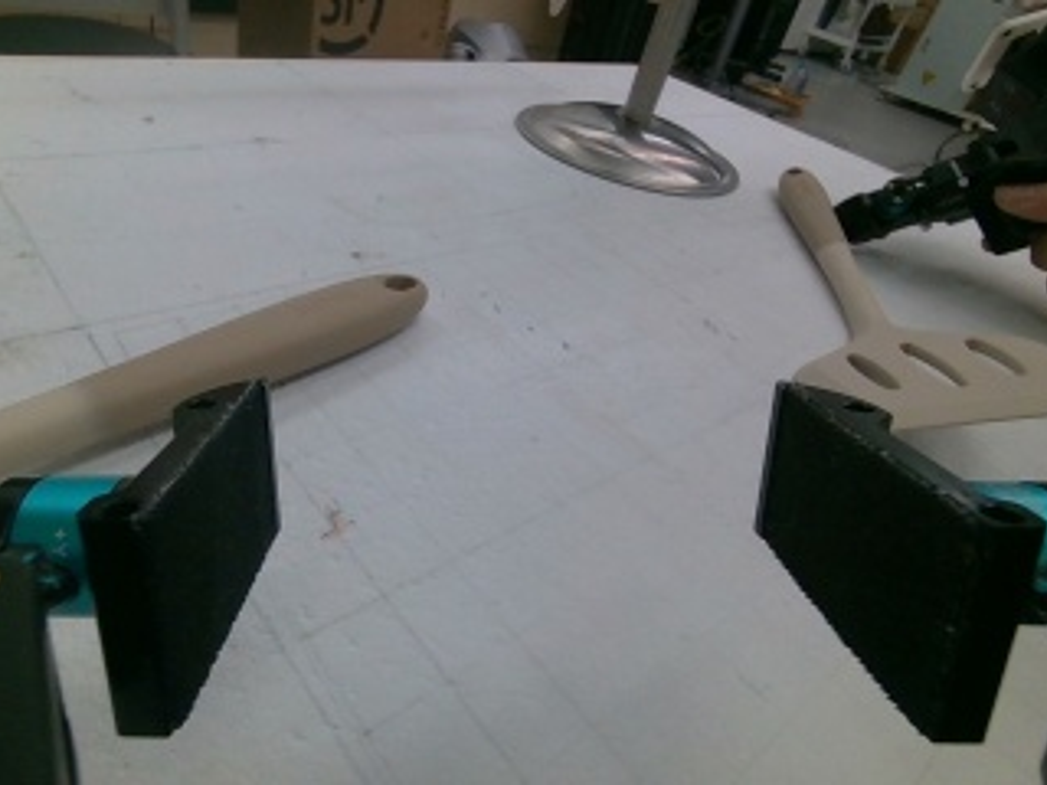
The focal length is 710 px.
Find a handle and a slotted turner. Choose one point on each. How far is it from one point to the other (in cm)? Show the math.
Handle: pixel (299, 335), depth ~ 20.7 cm
Slotted turner: pixel (960, 367), depth ~ 24.6 cm
Offset in the image plane ~ 22.3 cm
Depth offset = 24.6 - 20.7 = 3.9 cm
Total distance = sqrt(offset in the image plane**2 + depth offset**2) = sqrt(22.3**2 + 3.9**2) = 22.6 cm
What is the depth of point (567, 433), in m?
0.22
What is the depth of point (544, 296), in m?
0.29
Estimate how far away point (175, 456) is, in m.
0.08
